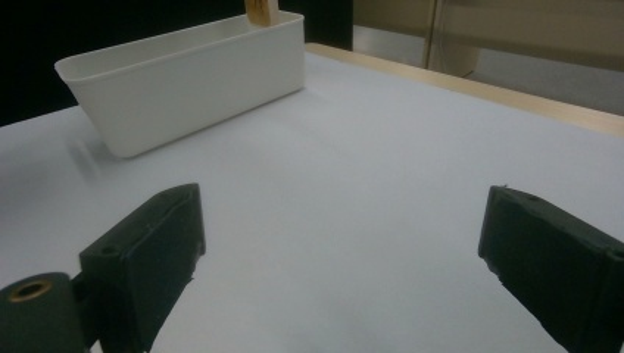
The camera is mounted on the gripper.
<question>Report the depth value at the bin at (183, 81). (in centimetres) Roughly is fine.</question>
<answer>34 centimetres.</answer>
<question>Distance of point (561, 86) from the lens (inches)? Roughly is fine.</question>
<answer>74 inches.</answer>
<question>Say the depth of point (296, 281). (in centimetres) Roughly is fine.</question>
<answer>21 centimetres.</answer>
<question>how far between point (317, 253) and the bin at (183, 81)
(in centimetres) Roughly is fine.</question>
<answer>24 centimetres.</answer>
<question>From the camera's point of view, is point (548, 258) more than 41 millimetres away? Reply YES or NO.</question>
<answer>YES.</answer>
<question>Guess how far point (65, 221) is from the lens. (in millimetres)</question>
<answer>279 millimetres.</answer>
